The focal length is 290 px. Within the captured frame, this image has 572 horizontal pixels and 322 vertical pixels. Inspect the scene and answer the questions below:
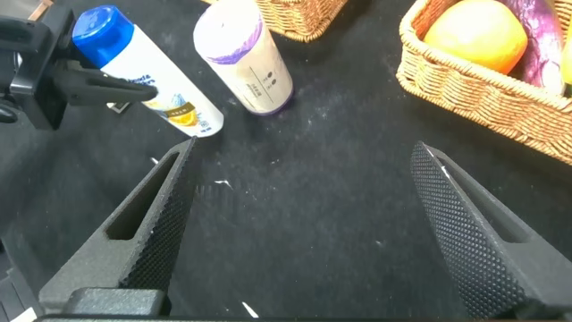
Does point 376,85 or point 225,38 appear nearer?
point 225,38

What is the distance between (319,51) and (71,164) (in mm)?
382

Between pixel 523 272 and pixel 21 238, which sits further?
pixel 21 238

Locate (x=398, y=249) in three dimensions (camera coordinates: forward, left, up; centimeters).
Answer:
(25.1, -9.9, -7.4)

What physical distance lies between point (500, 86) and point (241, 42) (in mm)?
199

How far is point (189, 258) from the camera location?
0.312 m

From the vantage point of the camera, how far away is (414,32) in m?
0.245

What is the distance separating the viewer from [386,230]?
25.9 centimetres

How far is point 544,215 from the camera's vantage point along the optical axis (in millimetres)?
227

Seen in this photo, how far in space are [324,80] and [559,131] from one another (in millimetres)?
209

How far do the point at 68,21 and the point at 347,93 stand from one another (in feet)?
0.905

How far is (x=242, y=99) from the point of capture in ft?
1.013

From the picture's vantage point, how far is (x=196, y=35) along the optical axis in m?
0.253

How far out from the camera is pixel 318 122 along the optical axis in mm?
315

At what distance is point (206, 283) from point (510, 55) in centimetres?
33.6

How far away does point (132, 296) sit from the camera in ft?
0.201

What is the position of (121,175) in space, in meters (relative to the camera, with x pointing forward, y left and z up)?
(0.380, 0.215, -0.015)

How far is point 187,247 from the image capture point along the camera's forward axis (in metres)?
0.316

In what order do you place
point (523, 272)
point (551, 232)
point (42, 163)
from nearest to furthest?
point (523, 272), point (551, 232), point (42, 163)

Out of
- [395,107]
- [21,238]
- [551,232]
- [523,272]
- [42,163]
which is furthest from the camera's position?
[42,163]

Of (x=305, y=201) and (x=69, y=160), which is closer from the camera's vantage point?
(x=305, y=201)

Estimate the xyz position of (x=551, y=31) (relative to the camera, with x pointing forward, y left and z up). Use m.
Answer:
(0.232, -0.216, 0.107)

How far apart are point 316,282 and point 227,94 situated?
24.4 cm
